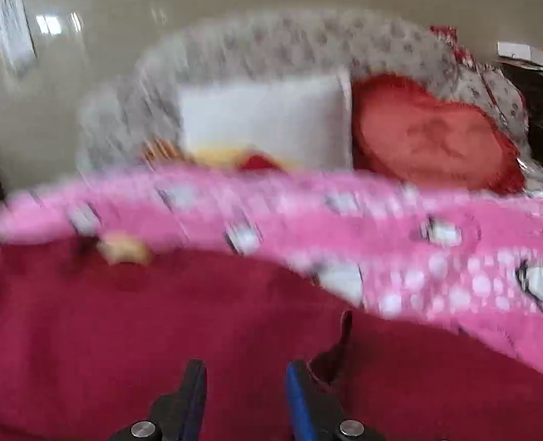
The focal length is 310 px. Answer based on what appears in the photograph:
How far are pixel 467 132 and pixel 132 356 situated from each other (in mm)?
718

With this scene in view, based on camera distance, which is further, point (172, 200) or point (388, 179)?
point (388, 179)

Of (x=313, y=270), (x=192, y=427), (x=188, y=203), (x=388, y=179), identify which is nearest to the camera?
(x=192, y=427)

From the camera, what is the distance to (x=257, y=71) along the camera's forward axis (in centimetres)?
72.8

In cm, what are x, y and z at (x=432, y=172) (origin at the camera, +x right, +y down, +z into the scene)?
(31.9, -10.9, 56.7)

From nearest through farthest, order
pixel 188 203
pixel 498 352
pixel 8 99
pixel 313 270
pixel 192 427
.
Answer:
pixel 192 427, pixel 498 352, pixel 313 270, pixel 188 203, pixel 8 99

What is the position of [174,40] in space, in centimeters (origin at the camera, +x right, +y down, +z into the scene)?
(-25.0, -52.8, 76.1)

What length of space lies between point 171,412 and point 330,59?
795 mm

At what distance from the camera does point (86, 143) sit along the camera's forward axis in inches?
32.40

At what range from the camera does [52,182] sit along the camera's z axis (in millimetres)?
1275

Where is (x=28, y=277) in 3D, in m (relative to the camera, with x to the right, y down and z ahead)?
(-0.219, 0.040, 0.220)

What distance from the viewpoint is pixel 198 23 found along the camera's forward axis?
93.9 cm

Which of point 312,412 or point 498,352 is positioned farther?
point 498,352

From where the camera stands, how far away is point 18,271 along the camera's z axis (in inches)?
8.84

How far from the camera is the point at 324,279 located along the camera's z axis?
0.751ft

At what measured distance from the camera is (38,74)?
39.63 inches

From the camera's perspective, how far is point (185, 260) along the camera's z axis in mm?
257

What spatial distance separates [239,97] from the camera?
680mm

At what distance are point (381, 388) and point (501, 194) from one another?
1.899ft

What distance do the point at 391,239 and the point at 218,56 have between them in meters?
0.683

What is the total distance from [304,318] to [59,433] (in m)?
0.164

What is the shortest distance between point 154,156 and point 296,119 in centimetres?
33.0

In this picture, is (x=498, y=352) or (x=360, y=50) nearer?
(x=498, y=352)
